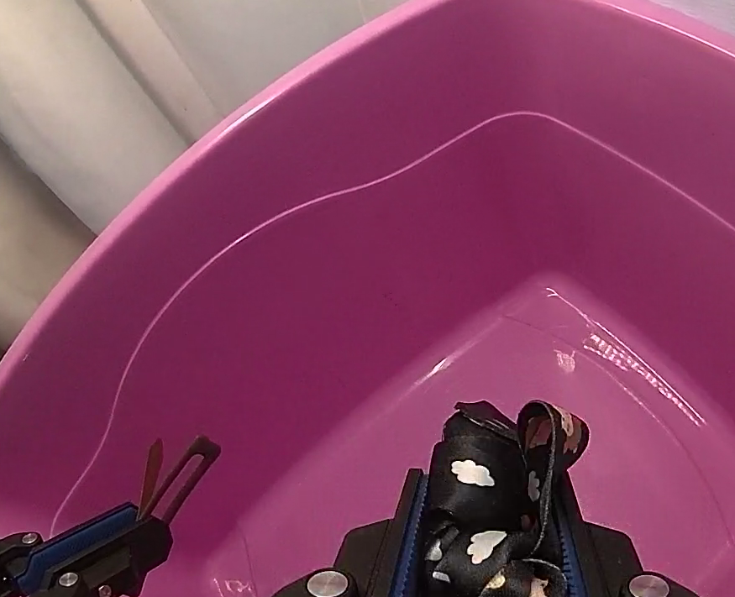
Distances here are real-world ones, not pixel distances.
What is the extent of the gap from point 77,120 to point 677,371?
0.396 meters

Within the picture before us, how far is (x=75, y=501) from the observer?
217 millimetres

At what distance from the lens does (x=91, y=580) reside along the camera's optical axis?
12.6cm

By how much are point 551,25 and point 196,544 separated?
330 millimetres

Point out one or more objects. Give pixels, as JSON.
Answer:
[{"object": "clip", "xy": [187, 466]}]

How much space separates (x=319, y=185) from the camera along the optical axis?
20.3 cm

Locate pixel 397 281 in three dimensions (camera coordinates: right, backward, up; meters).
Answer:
(0.015, -0.254, 0.008)

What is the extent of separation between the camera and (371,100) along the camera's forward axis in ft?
0.617

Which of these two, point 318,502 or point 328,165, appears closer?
point 328,165

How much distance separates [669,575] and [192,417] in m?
0.244

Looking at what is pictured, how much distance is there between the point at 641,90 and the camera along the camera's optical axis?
0.154 meters

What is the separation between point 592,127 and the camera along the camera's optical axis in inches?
7.52

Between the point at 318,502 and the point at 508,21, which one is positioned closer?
the point at 508,21

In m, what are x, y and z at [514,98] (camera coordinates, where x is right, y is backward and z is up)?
(0.059, -0.208, 0.089)

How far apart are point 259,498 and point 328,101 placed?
230 millimetres

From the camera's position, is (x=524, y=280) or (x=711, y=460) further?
(x=524, y=280)

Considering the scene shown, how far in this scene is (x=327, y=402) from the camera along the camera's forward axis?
0.282m

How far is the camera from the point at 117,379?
20.3cm
